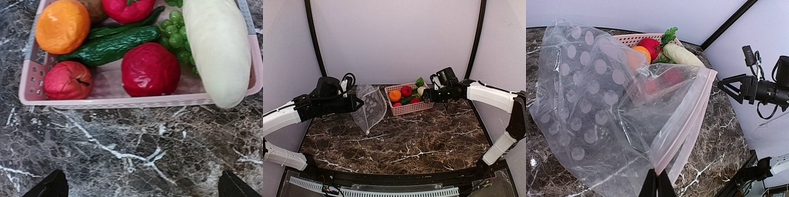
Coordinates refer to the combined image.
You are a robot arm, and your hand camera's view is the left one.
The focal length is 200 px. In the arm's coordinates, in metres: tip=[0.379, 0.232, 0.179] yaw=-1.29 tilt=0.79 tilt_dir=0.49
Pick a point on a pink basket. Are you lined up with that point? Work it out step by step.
Pink basket: at (136, 99)
Spot straight below the gripper: (169, 160)
Error right in the picture: about -0.024 m
Error up in the picture: about 0.065 m
Picture right, in the arm's axes = (cos(yaw), sin(yaw)) = (cos(-1.29), sin(-1.29)) = (0.277, -0.961)
Picture up, in the arm's axes = (-sin(yaw), cos(yaw)) = (0.961, 0.277)
Move = error right * picture right + error up * picture up = -0.024 * (0.277, -0.961) + 0.065 * (0.961, 0.277) = (0.056, 0.041) m
New position = tip + move = (0.379, 0.232) + (0.056, 0.041) = (0.435, 0.273) m
Length of the move = sqrt(0.056^2 + 0.041^2) = 0.069 m
Lined up (within 0.02 m)? 0.069 >= 0.02, so no
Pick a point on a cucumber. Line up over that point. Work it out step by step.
Cucumber: at (113, 44)
Spot straight below the gripper: (169, 160)
Error right in the picture: about -0.064 m
Error up in the picture: about 0.150 m
Picture right, in the arm's axes = (cos(yaw), sin(yaw)) = (cos(-1.29), sin(-1.29)) = (0.277, -0.961)
Picture up, in the arm's axes = (-sin(yaw), cos(yaw)) = (0.961, 0.277)
Move = error right * picture right + error up * picture up = -0.064 * (0.277, -0.961) + 0.150 * (0.961, 0.277) = (0.126, 0.103) m
New position = tip + move = (0.379, 0.232) + (0.126, 0.103) = (0.505, 0.335) m
Length of the move = sqrt(0.126^2 + 0.103^2) = 0.163 m
Lined up to begin with (within 0.02 m)? 0.163 >= 0.02, so no
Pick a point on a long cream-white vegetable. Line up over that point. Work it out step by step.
Long cream-white vegetable: at (215, 39)
Spot straight below the gripper: (169, 160)
Error right in the picture: about 0.054 m
Error up in the picture: about 0.105 m
Picture right, in the arm's axes = (cos(yaw), sin(yaw)) = (cos(-1.29), sin(-1.29)) = (0.277, -0.961)
Picture up, in the arm's axes = (-sin(yaw), cos(yaw)) = (0.961, 0.277)
Move = error right * picture right + error up * picture up = 0.054 * (0.277, -0.961) + 0.105 * (0.961, 0.277) = (0.116, -0.023) m
New position = tip + move = (0.379, 0.232) + (0.116, -0.023) = (0.495, 0.209) m
Length of the move = sqrt(0.116^2 + (-0.023)^2) = 0.118 m
Lined up to begin with (within 0.02 m)? 0.118 >= 0.02, so no
